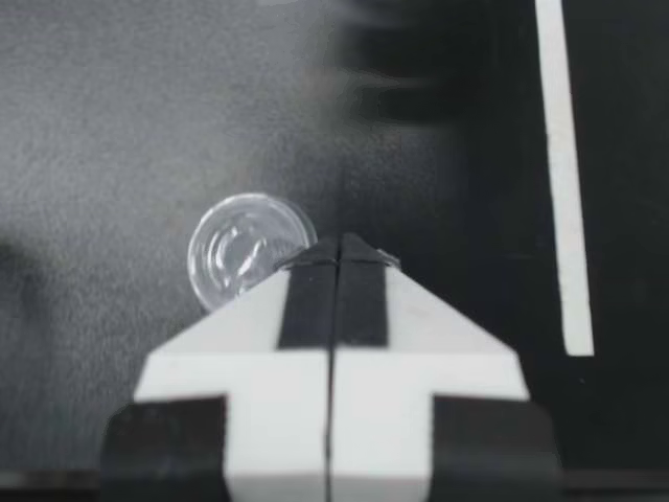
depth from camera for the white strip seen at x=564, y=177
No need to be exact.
0.24 m

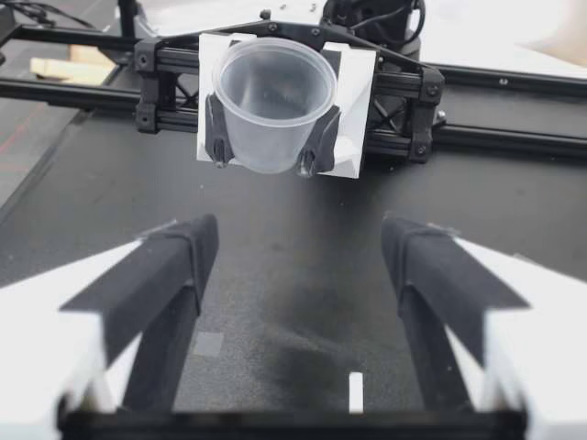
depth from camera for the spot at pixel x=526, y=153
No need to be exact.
0.68 m

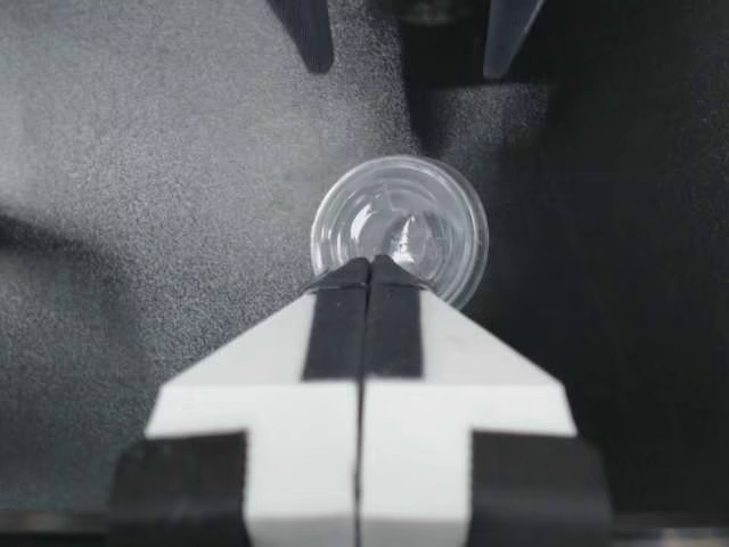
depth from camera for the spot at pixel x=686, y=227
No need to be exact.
0.19 m

